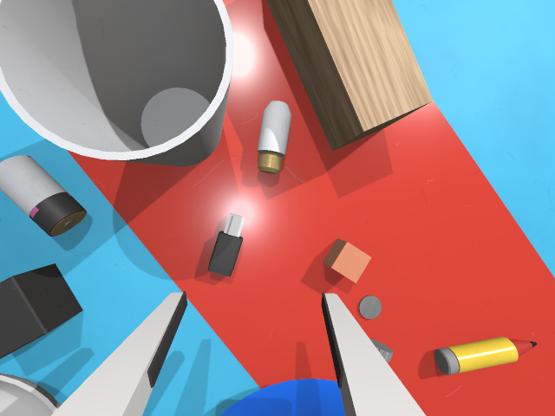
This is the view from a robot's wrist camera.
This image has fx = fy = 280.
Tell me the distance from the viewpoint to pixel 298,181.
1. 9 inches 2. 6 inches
1
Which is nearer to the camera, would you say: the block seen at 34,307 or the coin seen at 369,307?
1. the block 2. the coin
1
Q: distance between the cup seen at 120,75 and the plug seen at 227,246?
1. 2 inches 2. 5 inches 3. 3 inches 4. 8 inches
2
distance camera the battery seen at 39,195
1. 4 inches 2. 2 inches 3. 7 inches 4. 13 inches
3
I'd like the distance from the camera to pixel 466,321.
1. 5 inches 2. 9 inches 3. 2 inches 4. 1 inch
2
